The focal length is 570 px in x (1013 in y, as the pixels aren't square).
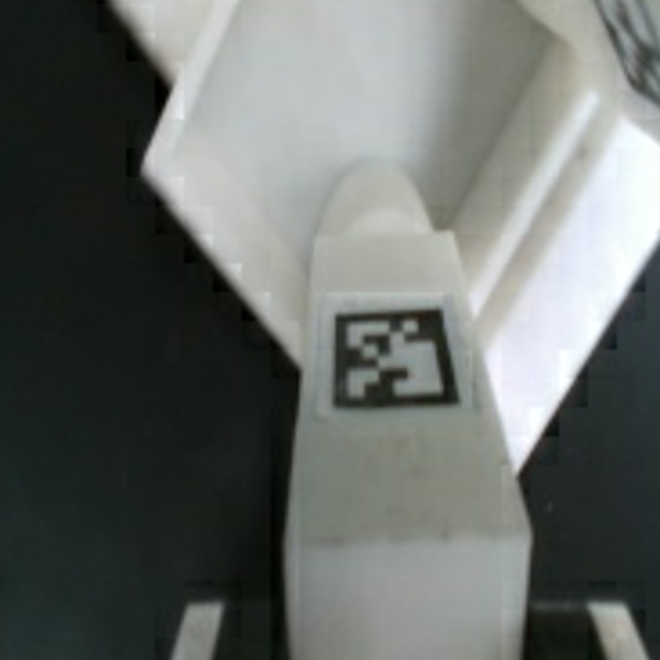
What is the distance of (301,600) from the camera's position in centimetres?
6.9

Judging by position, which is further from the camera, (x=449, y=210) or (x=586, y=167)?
(x=449, y=210)

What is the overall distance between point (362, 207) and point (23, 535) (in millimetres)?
115

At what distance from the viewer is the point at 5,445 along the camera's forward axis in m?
0.167

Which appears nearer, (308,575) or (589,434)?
(308,575)

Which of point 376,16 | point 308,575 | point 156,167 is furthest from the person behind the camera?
point 376,16

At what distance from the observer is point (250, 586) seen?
180 mm

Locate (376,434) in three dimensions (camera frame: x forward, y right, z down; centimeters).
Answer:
(7.8, 0.6, 0.8)

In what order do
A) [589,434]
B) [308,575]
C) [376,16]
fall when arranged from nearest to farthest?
[308,575]
[376,16]
[589,434]

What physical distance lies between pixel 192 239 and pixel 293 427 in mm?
42

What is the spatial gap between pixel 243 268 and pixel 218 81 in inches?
1.30

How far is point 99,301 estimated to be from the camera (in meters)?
0.158

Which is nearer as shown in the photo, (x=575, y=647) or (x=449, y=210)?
(x=575, y=647)

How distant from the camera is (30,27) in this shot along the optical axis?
0.467ft

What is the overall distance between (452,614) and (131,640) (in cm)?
14.3

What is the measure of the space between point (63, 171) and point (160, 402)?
0.139 ft

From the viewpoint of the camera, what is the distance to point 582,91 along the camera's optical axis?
0.125m

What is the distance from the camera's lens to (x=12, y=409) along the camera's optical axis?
16.4 centimetres

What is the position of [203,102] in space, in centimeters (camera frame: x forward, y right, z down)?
(14.6, -3.2, -3.2)

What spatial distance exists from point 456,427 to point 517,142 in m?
0.077

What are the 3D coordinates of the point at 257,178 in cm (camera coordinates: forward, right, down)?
(15.1, -1.9, -2.2)

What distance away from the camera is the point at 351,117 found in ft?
0.486

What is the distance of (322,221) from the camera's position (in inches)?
5.94
